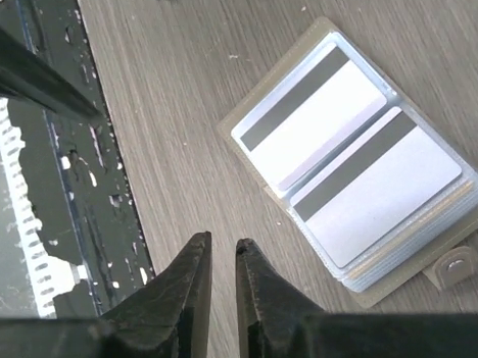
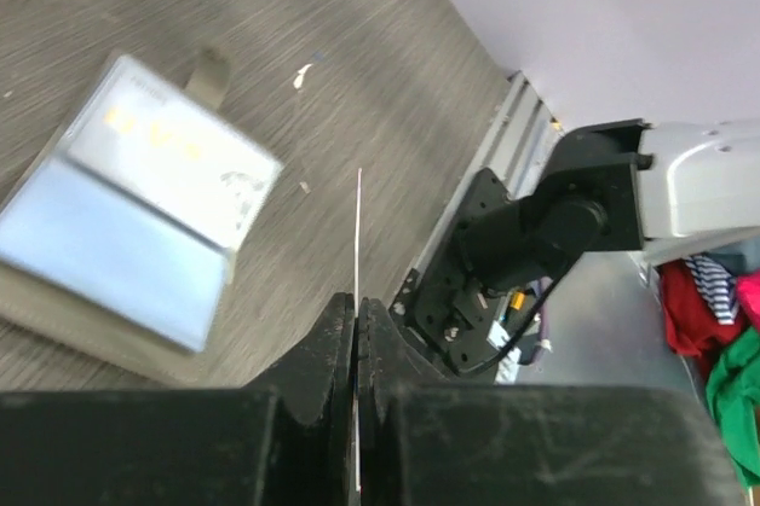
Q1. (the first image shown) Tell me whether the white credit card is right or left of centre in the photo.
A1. right

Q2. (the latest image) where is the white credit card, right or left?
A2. left

